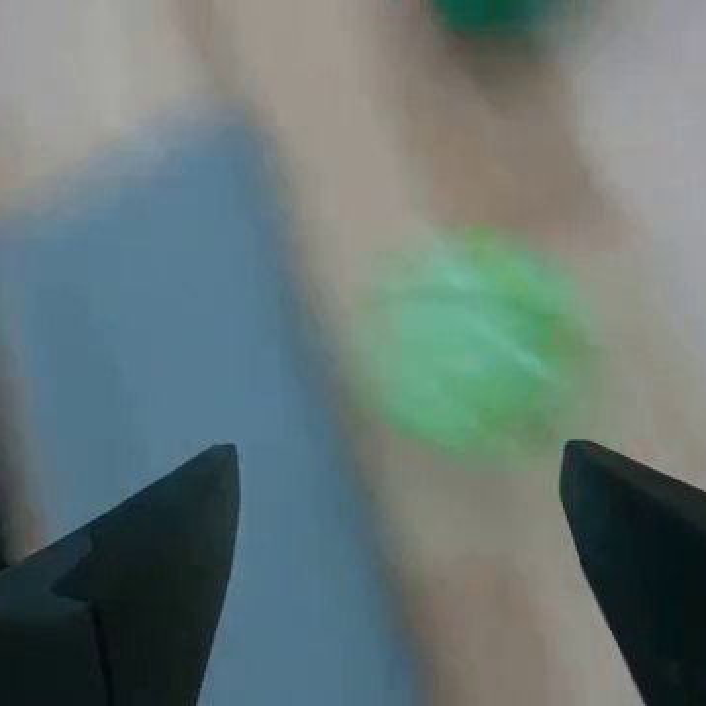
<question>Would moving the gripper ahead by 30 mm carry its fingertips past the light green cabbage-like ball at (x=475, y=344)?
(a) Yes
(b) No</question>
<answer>b</answer>
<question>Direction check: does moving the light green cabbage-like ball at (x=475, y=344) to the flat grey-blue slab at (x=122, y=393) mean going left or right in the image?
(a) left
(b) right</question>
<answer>a</answer>
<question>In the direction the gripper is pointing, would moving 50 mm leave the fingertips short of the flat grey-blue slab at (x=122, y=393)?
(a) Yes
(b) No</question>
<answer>a</answer>
